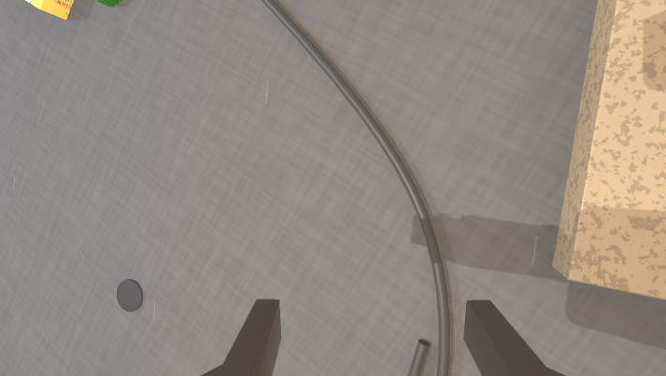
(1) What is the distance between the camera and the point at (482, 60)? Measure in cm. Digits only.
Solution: 19.8
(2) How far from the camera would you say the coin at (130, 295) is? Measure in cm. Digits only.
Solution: 28.0
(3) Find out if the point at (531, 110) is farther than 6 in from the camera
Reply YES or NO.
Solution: YES
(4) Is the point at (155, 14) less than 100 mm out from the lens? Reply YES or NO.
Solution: NO
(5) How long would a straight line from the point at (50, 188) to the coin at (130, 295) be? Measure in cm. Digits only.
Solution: 12.4
